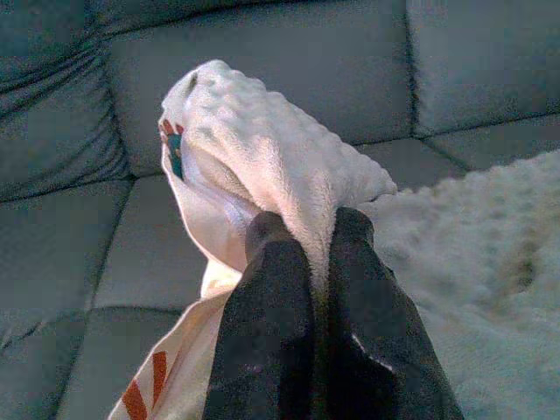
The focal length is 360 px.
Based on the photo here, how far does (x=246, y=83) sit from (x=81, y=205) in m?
0.506

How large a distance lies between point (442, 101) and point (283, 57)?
313 millimetres

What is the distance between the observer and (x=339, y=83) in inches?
25.09

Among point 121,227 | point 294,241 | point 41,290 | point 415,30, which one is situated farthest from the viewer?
point 415,30

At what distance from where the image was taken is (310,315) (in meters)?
0.061

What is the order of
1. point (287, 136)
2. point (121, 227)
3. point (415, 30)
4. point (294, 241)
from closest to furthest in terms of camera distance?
point (294, 241)
point (287, 136)
point (121, 227)
point (415, 30)

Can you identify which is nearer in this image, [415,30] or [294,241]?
[294,241]

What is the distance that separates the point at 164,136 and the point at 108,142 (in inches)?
21.57

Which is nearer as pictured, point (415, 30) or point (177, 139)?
point (177, 139)

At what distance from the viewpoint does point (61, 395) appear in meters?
0.318

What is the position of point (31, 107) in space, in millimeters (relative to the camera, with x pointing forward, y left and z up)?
(578, 411, 169)

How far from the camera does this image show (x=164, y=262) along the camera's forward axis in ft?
1.489

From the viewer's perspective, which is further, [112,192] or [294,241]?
[112,192]

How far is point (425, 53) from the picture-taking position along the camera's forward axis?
2.170 ft

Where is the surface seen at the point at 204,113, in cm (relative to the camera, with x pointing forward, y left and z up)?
(13.7, 3.0, 3.7)

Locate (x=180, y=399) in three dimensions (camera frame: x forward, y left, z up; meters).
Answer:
(0.076, 0.022, -0.040)

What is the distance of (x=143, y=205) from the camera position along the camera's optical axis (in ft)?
1.861

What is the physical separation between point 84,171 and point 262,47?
0.378m

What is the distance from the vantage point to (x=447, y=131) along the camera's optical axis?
0.686 m

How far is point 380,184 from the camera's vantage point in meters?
0.132

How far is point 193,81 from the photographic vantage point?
176mm

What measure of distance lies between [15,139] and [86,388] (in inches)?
17.90
